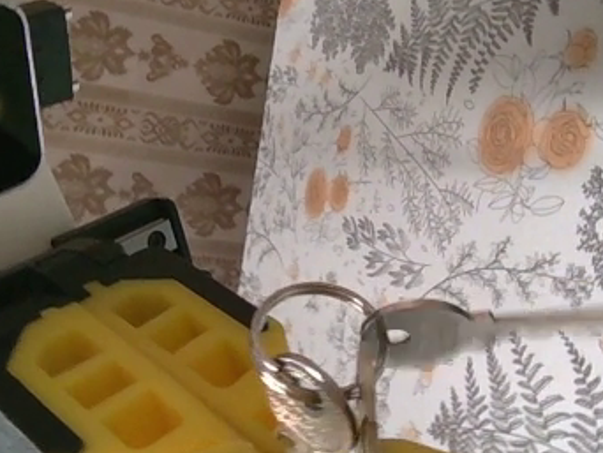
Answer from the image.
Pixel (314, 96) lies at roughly 55.8 cm from the camera.
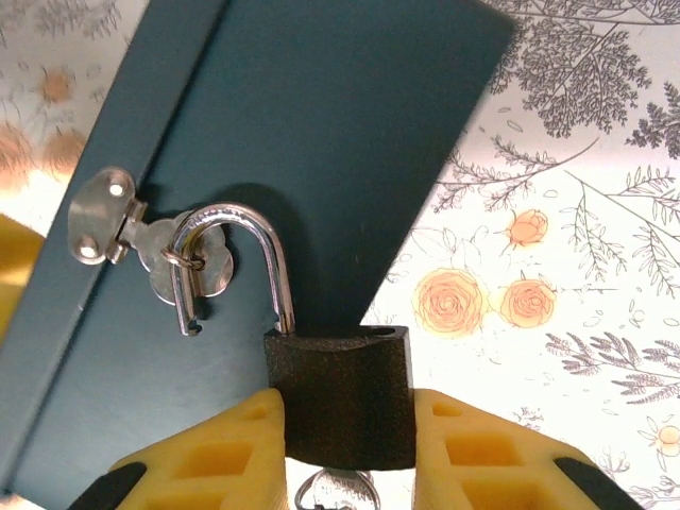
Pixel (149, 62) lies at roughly 8.8 cm from the camera.
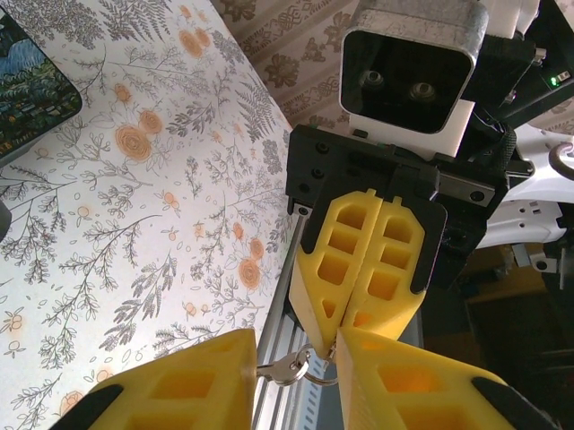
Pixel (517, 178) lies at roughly 26.4 cm from the camera.
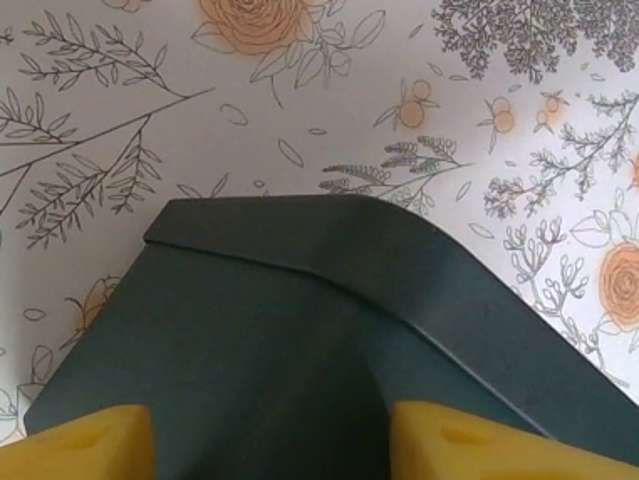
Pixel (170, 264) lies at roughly 16.3 cm from the camera.
